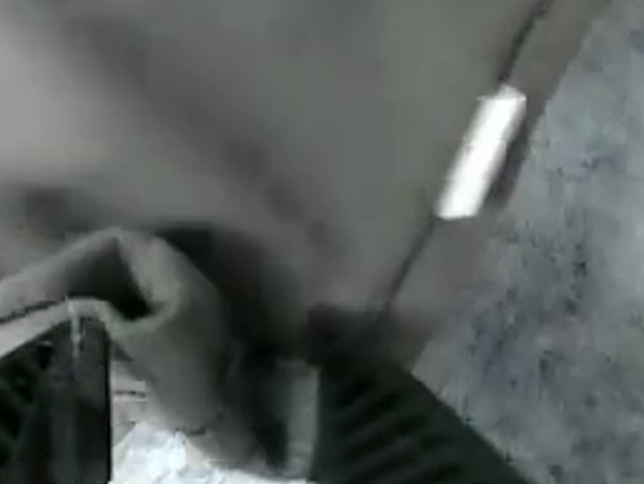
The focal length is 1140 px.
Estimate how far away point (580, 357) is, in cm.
16.5
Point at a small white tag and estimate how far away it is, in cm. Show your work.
Position in the image: (482, 151)
Endpoints: (450, 219), (515, 89)
Size in the image = √((515 − 450)² + (219 − 89)²) = 145 px
Physical size ≈ 1.9 cm
Depth = focal length × physical size ÷ size in the image = 1140 × 1.9 ÷ 145 = 14.9 cm
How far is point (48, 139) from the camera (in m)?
0.154
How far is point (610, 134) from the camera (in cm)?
15.7
